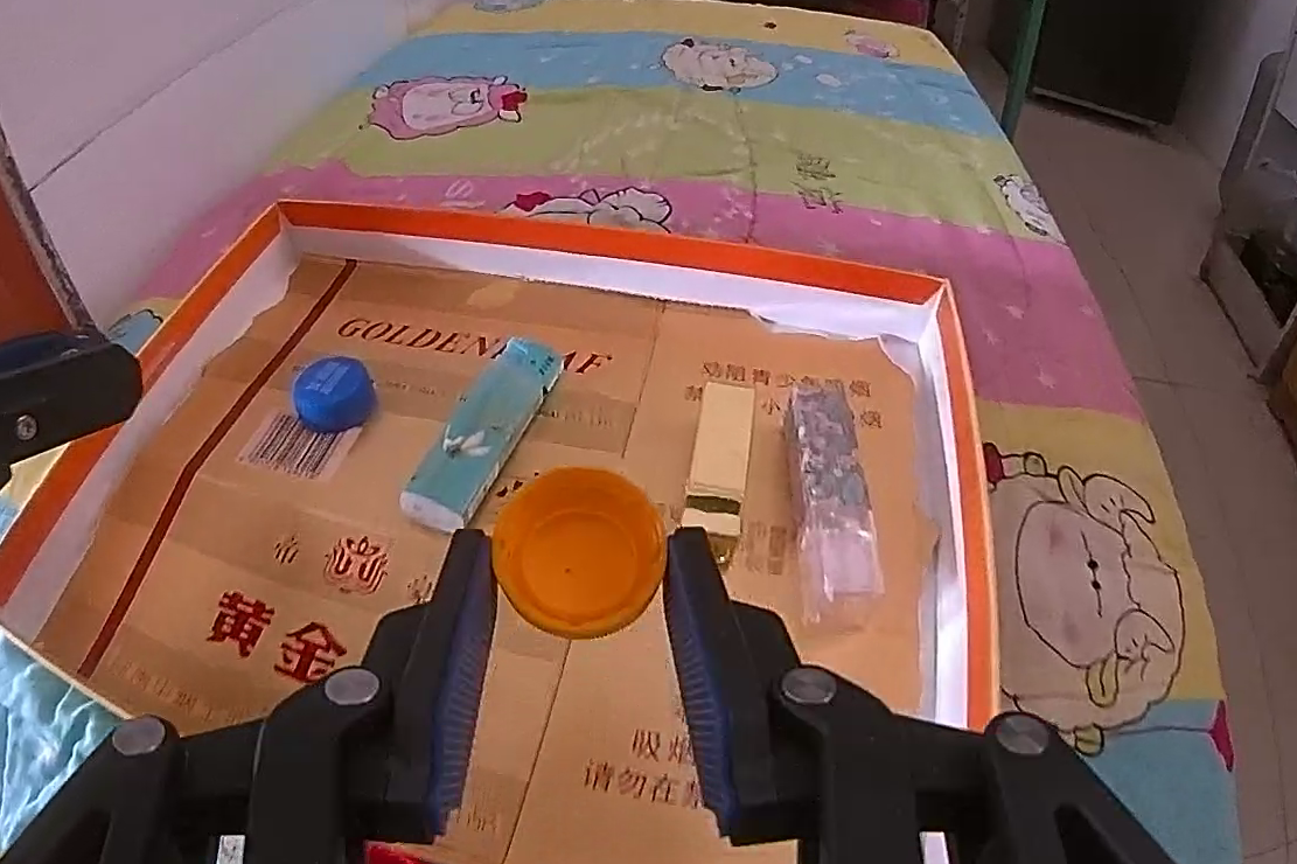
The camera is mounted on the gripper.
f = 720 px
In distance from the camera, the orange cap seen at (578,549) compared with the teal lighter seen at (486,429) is closer.
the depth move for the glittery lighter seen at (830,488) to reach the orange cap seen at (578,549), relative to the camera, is closer
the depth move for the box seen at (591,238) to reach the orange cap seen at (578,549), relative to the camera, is closer
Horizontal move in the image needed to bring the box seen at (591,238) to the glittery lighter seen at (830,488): right.
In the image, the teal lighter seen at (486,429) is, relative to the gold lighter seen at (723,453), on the left.
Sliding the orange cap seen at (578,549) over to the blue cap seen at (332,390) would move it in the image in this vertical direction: up.
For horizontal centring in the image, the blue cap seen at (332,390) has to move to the right.
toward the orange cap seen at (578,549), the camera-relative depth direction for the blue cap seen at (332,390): closer
